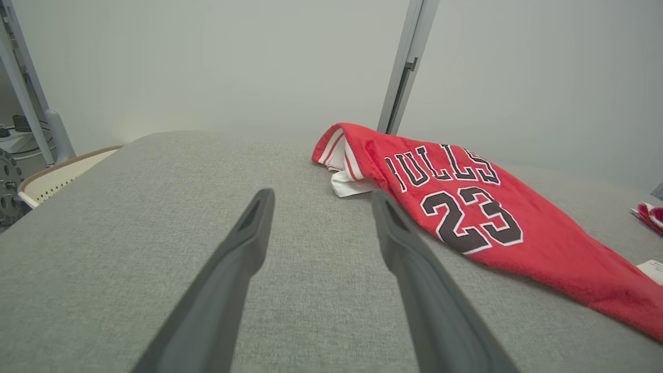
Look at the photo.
Estimate how far from the lens the spot at pixel <62, 108> is.
70.8 centimetres
Estimate how far from the lens the spot at pixel <599, 292> is.
21.7 centimetres
Estimate how far from the lens the spot at pixel <190, 190> is.
29.5 centimetres
Estimate how far from the lens the spot at pixel <553, 130> is.
75.5 centimetres
